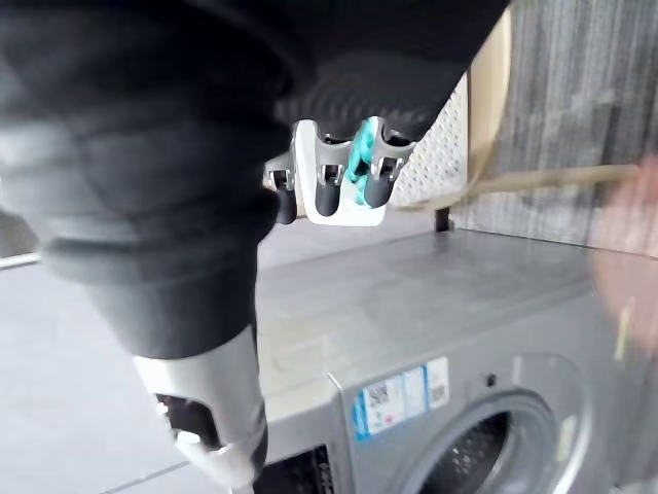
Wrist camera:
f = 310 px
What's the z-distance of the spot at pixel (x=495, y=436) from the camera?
about 21.7 inches
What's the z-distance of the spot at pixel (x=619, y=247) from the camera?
about 23.6 inches
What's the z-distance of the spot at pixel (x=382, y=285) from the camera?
about 22.9 inches
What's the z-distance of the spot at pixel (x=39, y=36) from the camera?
about 1.2 inches
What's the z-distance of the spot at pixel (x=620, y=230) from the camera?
about 23.3 inches
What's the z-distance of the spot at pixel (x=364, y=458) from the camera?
about 13.7 inches
